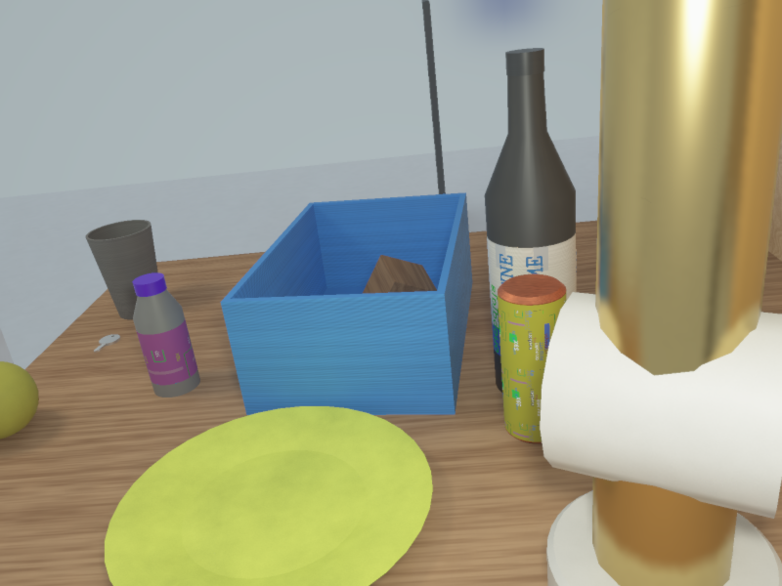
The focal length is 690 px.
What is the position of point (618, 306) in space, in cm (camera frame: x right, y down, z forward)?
(10.9, 0.6, 33.1)

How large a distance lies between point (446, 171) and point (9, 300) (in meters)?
2.659

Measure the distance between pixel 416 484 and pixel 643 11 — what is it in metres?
0.364

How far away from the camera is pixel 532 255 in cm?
57.0

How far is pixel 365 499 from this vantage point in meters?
0.527

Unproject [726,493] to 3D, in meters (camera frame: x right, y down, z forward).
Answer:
(0.157, 0.094, 0.323)

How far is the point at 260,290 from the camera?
69.1 centimetres

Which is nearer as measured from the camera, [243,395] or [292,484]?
[292,484]

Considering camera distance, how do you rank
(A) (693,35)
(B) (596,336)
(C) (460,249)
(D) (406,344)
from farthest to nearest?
1. (C) (460,249)
2. (D) (406,344)
3. (B) (596,336)
4. (A) (693,35)

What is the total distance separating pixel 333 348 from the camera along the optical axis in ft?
2.021

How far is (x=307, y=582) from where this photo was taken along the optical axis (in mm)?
450

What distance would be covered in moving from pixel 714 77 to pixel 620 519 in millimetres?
229

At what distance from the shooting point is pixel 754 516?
47.3 centimetres

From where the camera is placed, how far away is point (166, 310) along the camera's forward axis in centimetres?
68.2

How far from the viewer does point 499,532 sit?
0.486 meters

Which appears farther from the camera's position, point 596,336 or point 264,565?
point 264,565

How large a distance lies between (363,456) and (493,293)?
182 millimetres
